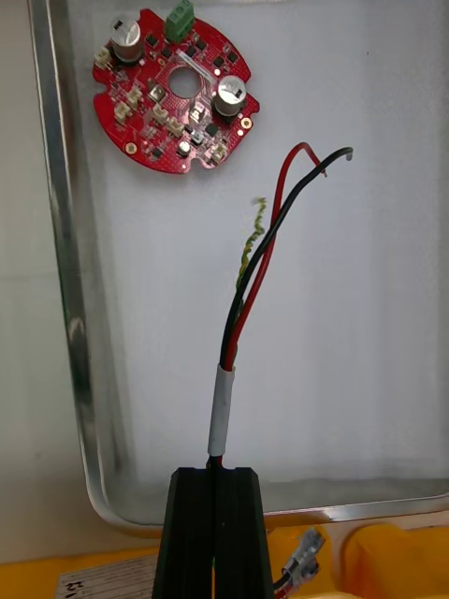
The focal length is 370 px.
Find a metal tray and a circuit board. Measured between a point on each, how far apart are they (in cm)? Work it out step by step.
Metal tray: pixel (114, 483), depth ≈ 23.5 cm
Circuit board: pixel (140, 110), depth ≈ 20.5 cm
Offset across the image ≈ 22.5 cm
Depth offset = 23.5 - 20.5 = 3.0 cm
Distance = √(offset across the image² + depth offset²) = √(22.5² + 3.0²) = 22.7 cm
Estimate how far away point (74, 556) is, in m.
0.266
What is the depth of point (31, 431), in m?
0.251
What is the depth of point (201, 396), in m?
0.245
